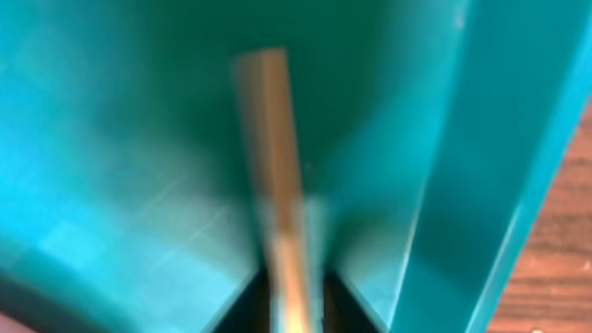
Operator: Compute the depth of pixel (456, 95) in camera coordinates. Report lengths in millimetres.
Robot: It's about 71 mm away.
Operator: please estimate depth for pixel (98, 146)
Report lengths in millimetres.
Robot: Its depth is about 77 mm.
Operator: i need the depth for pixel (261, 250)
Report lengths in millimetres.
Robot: I'd estimate 92 mm.
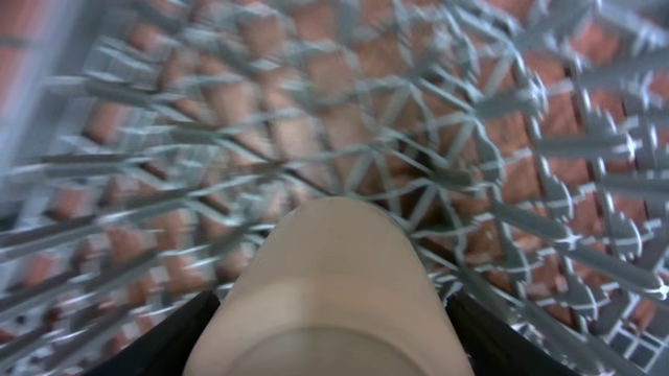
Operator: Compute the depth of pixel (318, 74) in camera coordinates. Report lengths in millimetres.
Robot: It's about 246 mm away.
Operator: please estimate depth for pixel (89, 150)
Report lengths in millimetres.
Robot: Its depth is about 257 mm.
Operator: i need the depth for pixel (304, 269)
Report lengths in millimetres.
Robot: I'd estimate 77 mm.
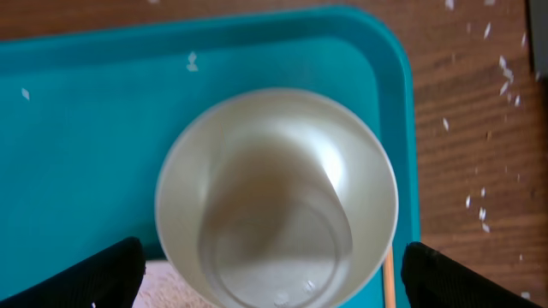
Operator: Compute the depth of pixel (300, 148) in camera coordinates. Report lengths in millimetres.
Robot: It's about 138 mm away.
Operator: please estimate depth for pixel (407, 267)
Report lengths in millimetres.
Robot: Its depth is about 94 mm.
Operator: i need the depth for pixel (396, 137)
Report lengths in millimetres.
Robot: I'd estimate 174 mm.
